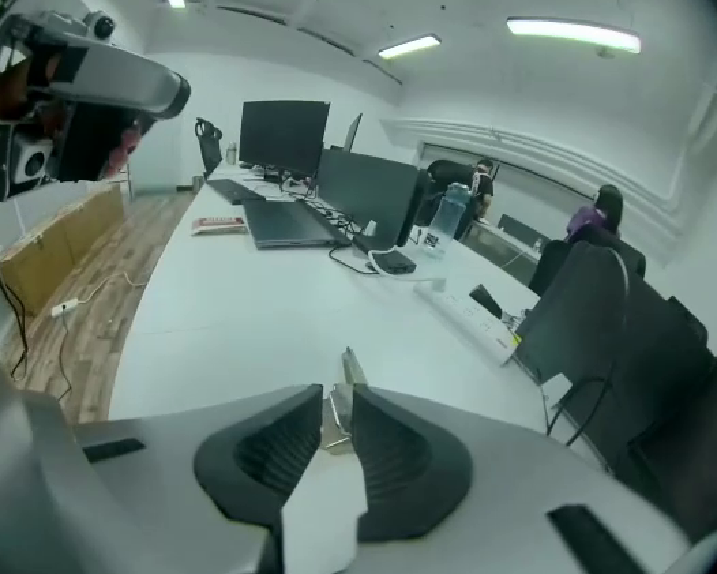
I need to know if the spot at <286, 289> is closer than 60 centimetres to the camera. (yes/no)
Yes.
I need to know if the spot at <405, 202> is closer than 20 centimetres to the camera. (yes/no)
No.
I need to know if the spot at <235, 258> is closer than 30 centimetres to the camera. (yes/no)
No.
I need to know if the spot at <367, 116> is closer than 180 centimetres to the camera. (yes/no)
No.
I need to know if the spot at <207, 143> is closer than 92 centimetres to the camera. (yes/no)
No.
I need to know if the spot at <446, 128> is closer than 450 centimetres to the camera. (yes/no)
Yes.
